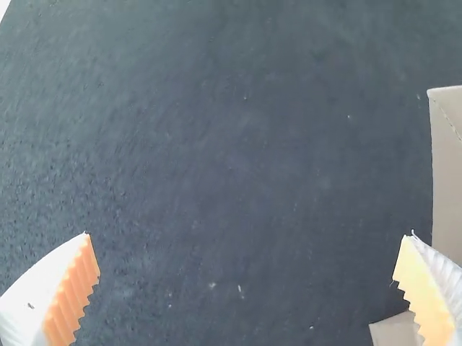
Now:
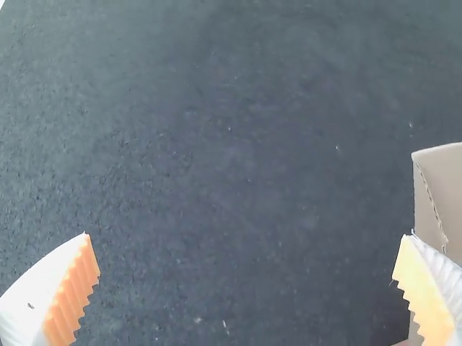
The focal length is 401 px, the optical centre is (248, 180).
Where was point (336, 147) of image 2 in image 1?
[348, 116]
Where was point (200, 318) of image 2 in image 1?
[214, 283]
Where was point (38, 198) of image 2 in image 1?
[52, 168]
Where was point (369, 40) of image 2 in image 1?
[377, 17]
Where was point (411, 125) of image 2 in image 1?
[418, 97]
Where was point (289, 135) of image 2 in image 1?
[303, 103]
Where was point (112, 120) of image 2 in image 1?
[130, 90]
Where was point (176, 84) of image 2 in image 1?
[192, 56]
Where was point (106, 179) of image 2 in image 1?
[123, 145]
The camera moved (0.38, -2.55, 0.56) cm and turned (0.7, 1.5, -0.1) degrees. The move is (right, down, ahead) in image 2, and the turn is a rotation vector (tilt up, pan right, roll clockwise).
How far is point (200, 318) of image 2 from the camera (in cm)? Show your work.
Same point in image 1: (214, 283)
Lens distortion: too large to triangulate
Depth ~ 27.9 cm
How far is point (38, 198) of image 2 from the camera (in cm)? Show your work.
Same point in image 1: (52, 168)
Lens distortion: too large to triangulate
Depth ~ 30.8 cm
